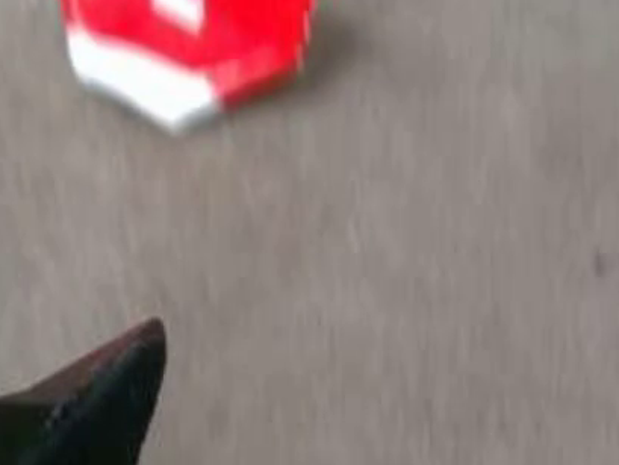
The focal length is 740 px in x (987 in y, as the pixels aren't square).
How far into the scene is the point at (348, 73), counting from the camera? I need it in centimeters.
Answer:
40.3 centimeters
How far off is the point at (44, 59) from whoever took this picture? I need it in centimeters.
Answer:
40.5 centimeters
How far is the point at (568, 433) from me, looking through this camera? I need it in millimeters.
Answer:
282 millimeters
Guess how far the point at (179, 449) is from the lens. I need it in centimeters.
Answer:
28.3 centimeters
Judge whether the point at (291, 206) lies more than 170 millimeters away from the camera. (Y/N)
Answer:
Y
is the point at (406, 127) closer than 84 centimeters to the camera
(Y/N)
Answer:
Y
